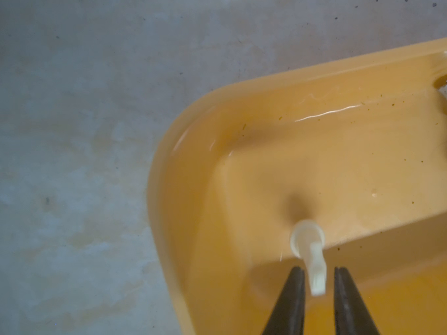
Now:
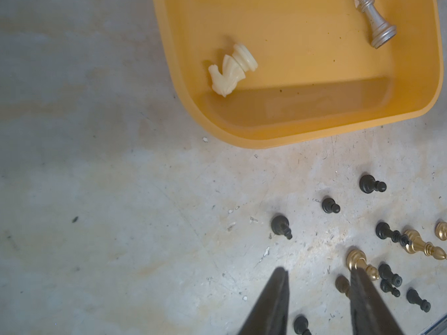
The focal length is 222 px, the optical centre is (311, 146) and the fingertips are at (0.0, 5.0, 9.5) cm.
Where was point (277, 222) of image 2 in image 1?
out of view
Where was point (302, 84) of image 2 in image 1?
[366, 237]
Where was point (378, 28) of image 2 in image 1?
out of view
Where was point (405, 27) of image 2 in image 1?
out of view
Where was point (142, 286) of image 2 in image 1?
out of view
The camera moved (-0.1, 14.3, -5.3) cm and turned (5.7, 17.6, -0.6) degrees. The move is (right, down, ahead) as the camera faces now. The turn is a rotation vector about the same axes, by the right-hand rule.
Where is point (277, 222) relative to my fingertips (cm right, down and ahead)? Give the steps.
Same point in image 1: out of view, so can't triangulate
Estimated depth: about 20.9 cm
Right of the camera: about -3.2 cm
Down from the camera: about 6.7 cm
From the fingertips = (right, down, depth) - fingertips = (-3.2, 6.7, 20.9) - (0.0, 5.0, 9.5) = (-3.2, 1.7, 11.4) cm
Would the fingertips close on that exact spot? no
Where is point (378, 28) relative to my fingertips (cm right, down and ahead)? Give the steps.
Same point in image 1: out of view, so can't triangulate
Estimated depth: about 24.6 cm
Right of the camera: about 7.4 cm
Down from the camera: about -12.3 cm
From the fingertips = (right, down, depth) - fingertips = (7.4, -12.3, 24.6) - (0.0, 5.0, 9.5) = (7.4, -17.3, 15.1) cm
Would the fingertips close on that exact spot? no
